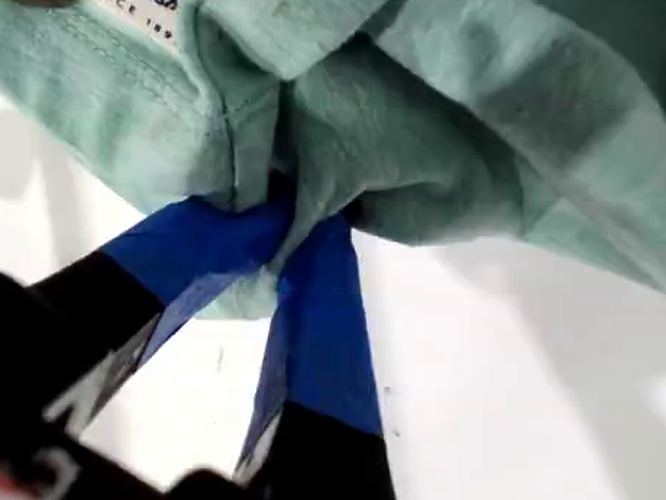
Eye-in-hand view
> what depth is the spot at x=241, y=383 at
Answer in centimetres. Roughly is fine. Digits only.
25
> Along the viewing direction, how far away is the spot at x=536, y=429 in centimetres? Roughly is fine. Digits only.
19
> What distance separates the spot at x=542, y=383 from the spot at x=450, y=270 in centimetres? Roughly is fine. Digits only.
4
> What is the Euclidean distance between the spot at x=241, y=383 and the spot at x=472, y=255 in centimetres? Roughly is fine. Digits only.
10
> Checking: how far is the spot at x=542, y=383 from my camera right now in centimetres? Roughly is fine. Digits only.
19
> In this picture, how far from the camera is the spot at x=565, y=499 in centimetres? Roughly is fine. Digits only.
19
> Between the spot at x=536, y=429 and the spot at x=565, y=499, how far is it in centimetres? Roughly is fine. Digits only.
2
